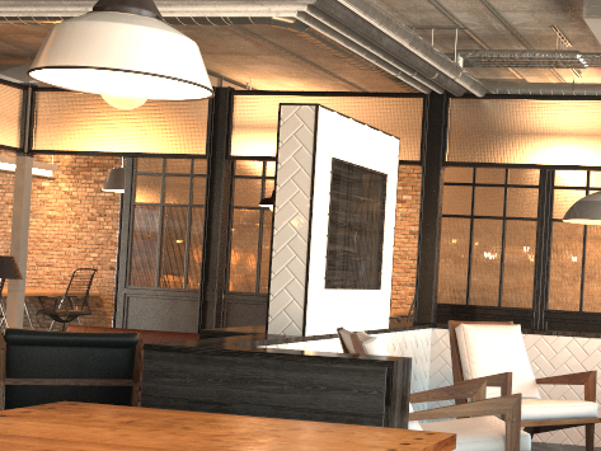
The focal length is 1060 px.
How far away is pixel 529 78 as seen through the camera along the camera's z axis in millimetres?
9778

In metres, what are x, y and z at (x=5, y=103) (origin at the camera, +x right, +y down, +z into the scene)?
(-2.52, -1.07, 10.30)

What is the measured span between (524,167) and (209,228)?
9.44ft

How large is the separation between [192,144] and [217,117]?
1.09ft

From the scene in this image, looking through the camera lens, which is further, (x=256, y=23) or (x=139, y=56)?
(x=256, y=23)

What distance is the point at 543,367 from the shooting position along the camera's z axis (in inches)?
301

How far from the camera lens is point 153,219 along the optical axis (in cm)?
1119

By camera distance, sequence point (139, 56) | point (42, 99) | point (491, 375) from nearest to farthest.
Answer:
point (139, 56), point (491, 375), point (42, 99)

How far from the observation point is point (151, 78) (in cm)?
251

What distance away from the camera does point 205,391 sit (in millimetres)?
4863

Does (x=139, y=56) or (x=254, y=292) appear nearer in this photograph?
(x=139, y=56)

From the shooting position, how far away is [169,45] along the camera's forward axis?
2.25m

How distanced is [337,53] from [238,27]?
4.21 feet

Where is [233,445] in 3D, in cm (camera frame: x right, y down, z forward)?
(-14, 50, 247)

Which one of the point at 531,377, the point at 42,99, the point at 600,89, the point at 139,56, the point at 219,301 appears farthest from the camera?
the point at 42,99

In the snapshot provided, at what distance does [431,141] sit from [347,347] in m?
3.77

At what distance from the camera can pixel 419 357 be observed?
7792 mm

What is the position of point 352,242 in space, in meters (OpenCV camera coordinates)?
(0.33, 0.10, 6.55)

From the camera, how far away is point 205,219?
9702 millimetres

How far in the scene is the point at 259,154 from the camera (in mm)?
9561

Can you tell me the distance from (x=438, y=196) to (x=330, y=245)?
2.75 meters

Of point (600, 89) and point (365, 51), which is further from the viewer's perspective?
point (600, 89)

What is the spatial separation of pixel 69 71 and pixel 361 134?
167 inches
